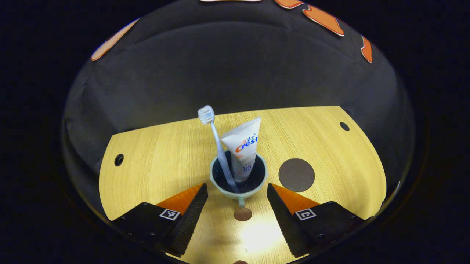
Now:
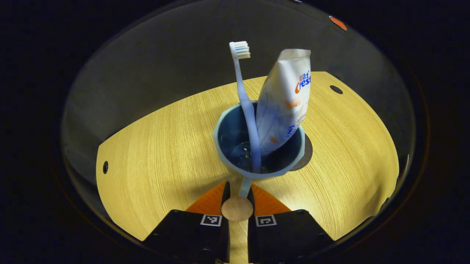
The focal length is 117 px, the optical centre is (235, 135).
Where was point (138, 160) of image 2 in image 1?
[187, 153]
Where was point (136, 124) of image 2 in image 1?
[181, 124]
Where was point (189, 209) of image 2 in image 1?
on the gripper
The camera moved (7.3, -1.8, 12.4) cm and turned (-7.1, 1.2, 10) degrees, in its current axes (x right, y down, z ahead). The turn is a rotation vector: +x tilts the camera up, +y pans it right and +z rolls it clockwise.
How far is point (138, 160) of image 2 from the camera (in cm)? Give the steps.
Same point in image 1: (187, 153)
Lens distortion: too large to triangulate
Estimated depth ≈ 17.9 cm
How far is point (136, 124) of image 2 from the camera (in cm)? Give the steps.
Same point in image 1: (181, 124)
Lens distortion: too large to triangulate
Estimated depth ≈ 23.4 cm
